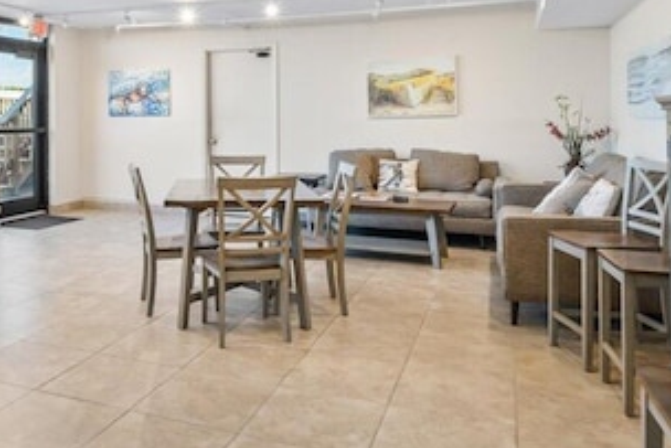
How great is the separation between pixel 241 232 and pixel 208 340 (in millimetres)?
620

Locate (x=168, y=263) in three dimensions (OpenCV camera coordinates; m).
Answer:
(-1.45, 0.34, 5.29)

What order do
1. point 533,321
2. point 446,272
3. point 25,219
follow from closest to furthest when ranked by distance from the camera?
point 533,321, point 446,272, point 25,219

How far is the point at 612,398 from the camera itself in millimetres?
3167

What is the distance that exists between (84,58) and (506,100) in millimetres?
5363

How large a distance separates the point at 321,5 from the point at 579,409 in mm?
4615

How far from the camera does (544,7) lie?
17.9ft

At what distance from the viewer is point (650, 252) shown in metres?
3.28

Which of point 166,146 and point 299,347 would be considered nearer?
point 299,347

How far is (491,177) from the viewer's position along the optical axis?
7.08 m

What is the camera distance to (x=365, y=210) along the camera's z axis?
578cm

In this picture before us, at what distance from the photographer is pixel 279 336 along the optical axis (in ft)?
12.0

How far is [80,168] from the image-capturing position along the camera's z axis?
803 cm

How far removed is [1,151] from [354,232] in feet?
13.8

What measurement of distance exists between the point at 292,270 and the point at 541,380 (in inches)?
58.4

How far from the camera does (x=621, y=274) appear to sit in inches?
117

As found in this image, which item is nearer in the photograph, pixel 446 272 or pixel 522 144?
pixel 446 272

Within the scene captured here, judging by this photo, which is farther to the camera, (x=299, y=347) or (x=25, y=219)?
(x=25, y=219)

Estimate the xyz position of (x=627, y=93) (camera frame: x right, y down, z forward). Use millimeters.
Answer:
(2443, -1171, 5853)

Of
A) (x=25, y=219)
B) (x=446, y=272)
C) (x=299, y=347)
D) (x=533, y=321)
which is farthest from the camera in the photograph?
(x=25, y=219)

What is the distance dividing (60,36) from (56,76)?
1.81ft

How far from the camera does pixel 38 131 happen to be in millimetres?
7273

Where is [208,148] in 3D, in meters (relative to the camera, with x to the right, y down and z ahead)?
(-1.66, -0.98, 7.89)
